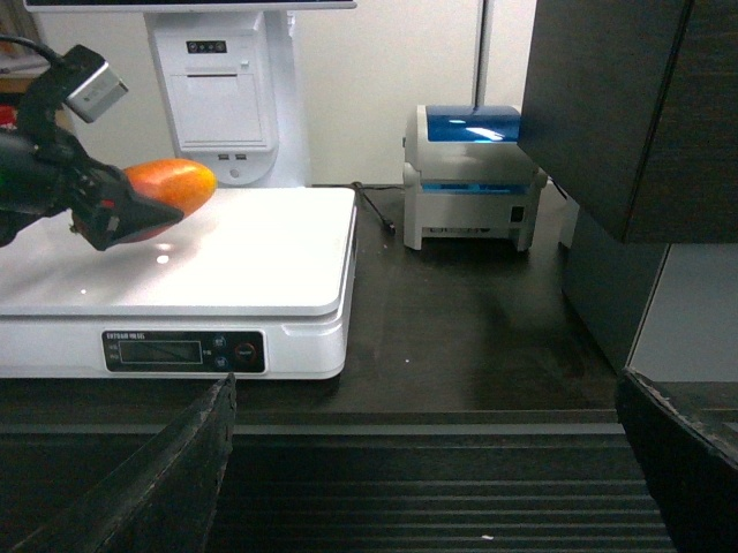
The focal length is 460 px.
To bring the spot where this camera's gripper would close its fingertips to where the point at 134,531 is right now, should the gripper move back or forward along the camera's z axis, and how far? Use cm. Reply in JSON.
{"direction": "back", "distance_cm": 3.5}

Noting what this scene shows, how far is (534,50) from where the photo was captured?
0.48m

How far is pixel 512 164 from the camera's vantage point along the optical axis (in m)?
0.58

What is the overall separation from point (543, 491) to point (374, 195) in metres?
0.56

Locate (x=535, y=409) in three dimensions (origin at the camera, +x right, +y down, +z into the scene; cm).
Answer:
(13.5, 10.6, 39.5)

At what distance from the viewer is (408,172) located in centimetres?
59.7

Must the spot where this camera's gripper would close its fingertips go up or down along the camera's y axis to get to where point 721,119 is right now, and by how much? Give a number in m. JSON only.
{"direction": "up", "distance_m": 0.113}

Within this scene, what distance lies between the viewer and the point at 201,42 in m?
0.56

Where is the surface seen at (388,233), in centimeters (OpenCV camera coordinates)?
(1.6, -7.9, 70.4)

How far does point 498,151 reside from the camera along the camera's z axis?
57.5cm

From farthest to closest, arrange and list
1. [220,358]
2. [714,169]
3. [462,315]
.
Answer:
[462,315]
[220,358]
[714,169]

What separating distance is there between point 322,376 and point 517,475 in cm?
19.5

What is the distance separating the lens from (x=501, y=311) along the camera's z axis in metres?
0.52

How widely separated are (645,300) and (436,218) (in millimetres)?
310

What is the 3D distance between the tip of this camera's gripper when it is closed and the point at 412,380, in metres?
0.33

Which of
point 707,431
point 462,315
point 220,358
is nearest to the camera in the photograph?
point 707,431

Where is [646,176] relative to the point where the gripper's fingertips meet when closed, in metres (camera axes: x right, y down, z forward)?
(0.145, -0.085, 0.164)

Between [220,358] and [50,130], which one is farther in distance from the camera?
[220,358]

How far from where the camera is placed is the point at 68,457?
0.38 metres

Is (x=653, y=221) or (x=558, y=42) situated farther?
(x=558, y=42)

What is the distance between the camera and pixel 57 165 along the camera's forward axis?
1.026 feet

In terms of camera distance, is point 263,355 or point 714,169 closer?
point 714,169

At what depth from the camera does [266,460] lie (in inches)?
15.63

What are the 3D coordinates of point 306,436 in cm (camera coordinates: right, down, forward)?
(-6.0, 12.7, 39.1)

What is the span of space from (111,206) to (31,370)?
0.596ft

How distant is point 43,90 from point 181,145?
32.8 cm

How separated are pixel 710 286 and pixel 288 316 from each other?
1.058 feet
